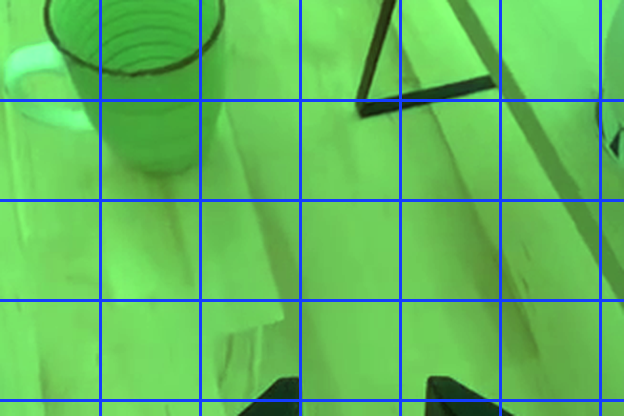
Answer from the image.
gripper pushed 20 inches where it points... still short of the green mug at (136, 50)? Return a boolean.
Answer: false
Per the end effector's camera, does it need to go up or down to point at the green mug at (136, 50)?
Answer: up
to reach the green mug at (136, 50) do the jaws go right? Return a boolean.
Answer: false
